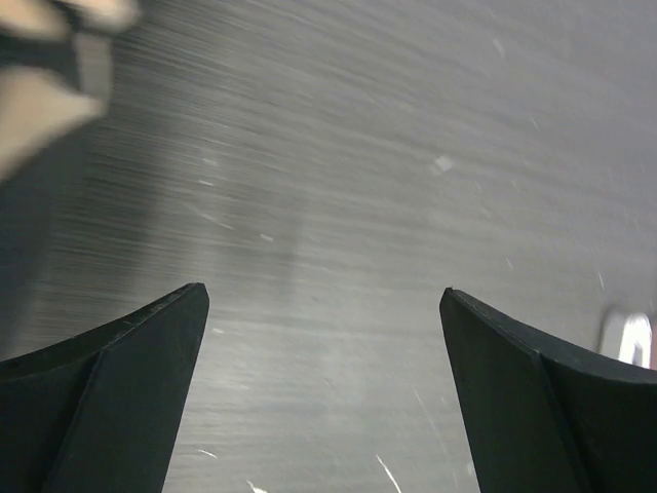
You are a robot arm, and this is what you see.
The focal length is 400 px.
Input: What's the camera depth reading for pixel <578, 176>? (in mm)
Output: I'd estimate 390 millimetres.
Input: Range to pixel <151, 31>? (in mm)
Output: Estimated at 258 millimetres.
Input: How far away does pixel <395, 190> sit from the point where this was shot? (in mm)
Output: Somewhere near 322 millimetres.
Input: Distance from pixel <535, 452> to pixel <395, 190>? (in mm)
Output: About 256 millimetres.
Input: What's the depth to pixel <619, 197>? (in mm)
Output: It's about 411 millimetres away.
Input: Estimate how far pixel <619, 197> lies from pixel <497, 468> in the physical scene. (in mm)
Output: Somewhere around 418 millimetres.
Input: i need the depth for pixel <73, 412>
(in mm)
Output: That's 72 millimetres.
Input: How far does pixel <578, 176> sit from pixel <151, 31>? (in mm)
Output: My estimate is 389 millimetres.
